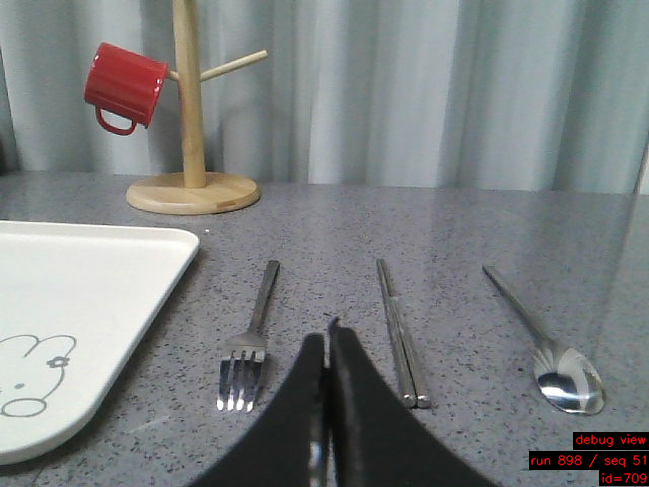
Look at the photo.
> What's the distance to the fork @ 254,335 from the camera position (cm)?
31 centimetres
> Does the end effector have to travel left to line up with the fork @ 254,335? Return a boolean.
true
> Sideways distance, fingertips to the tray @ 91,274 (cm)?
left 18 centimetres
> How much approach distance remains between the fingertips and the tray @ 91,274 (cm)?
25 centimetres
